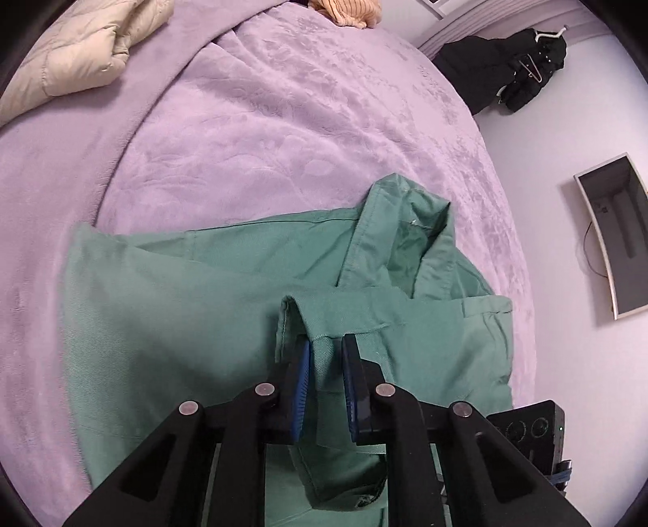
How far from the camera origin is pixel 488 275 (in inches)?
14.15

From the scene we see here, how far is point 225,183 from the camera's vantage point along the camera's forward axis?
0.17 meters

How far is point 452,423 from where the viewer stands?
5.9cm

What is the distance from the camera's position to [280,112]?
21.7cm

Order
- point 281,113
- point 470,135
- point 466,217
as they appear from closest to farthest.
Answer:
point 281,113
point 466,217
point 470,135

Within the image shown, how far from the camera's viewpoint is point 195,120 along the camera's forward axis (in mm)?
171

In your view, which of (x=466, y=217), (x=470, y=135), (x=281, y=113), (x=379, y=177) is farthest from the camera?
(x=470, y=135)

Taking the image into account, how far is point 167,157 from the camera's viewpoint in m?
0.15

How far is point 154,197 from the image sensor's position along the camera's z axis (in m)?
0.14

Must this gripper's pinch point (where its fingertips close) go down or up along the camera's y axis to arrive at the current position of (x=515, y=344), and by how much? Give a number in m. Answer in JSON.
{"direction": "down", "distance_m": 0.098}

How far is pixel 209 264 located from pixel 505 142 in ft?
6.11

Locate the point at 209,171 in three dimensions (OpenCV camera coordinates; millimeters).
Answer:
(-92, -82, 170)

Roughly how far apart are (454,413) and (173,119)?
0.891ft

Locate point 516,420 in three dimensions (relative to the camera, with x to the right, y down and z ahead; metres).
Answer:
(0.169, 0.128, 0.145)

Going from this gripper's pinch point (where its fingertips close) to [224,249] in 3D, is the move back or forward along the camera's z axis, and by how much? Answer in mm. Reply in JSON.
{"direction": "forward", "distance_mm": 29}

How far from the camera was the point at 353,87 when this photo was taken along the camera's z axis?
30.5 centimetres

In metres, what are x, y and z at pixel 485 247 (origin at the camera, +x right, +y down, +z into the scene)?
(0.292, -0.052, 0.389)

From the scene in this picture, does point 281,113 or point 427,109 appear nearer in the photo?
point 281,113

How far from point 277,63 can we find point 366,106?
14.9cm

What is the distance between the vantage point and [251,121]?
0.652ft

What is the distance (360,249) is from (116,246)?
18.8cm

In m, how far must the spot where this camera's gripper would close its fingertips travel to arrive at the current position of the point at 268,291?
0.06

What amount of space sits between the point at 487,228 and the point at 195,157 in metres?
0.51

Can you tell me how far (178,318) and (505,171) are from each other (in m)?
1.77

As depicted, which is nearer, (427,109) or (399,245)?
(399,245)

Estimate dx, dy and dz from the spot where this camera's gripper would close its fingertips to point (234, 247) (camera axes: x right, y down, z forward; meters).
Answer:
(-0.063, -0.054, 0.033)
